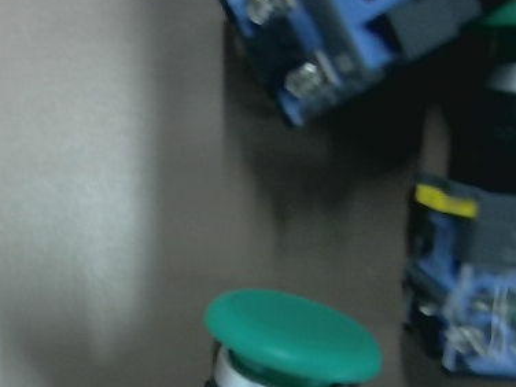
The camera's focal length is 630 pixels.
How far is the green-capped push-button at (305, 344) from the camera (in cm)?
13.4
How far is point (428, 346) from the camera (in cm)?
15.3
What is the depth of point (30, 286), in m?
0.17
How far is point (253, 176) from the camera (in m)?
0.17
